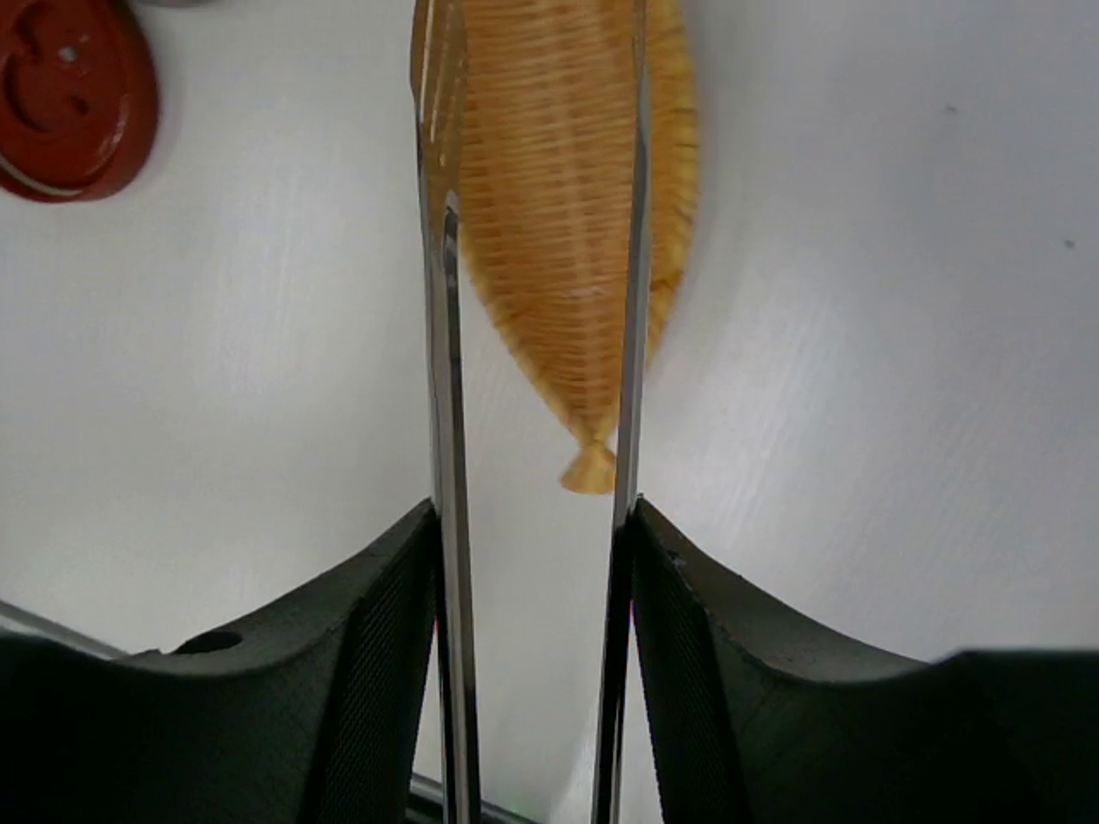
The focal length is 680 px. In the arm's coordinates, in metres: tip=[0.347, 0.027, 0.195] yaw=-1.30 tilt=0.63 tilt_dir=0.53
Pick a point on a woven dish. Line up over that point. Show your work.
Woven dish: pixel (552, 86)
Where the gripper would land: (600, 375)
Gap right in the image ≈ -0.025 m
Gap up in the image ≈ 0.119 m
Image right, in the arm's axes = (cos(yaw), sin(yaw)) = (cos(-1.30), sin(-1.30)) = (0.267, -0.964)
Image up, in the arm's axes = (-sin(yaw), cos(yaw)) = (0.964, 0.267)
Move = gap right · image right + gap up · image up = -0.025 · (0.267, -0.964) + 0.119 · (0.964, 0.267) = (0.108, 0.056) m
New position = tip + move = (0.347, 0.027) + (0.108, 0.056) = (0.455, 0.083) m
Distance to move = √(0.108² + 0.056²) = 0.122 m
Lined up before moving (within 0.02 m)? 0.122 ≥ 0.02, so no
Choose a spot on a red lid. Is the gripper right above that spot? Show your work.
Red lid: pixel (78, 81)
Where the gripper would land: (600, 375)
Gap right in the image ≈ -0.262 m
Gap up in the image ≈ 0.130 m
Image right, in the arm's axes = (cos(yaw), sin(yaw)) = (cos(-1.30), sin(-1.30)) = (0.267, -0.964)
Image up, in the arm's axes = (-sin(yaw), cos(yaw)) = (0.964, 0.267)
Move = gap right · image right + gap up · image up = -0.262 · (0.267, -0.964) + 0.130 · (0.964, 0.267) = (0.055, 0.287) m
New position = tip + move = (0.347, 0.027) + (0.055, 0.287) = (0.402, 0.314) m
Distance to move = √(0.055² + 0.287²) = 0.292 m
Lined up (within 0.02 m)? 0.292 ≥ 0.02, so no
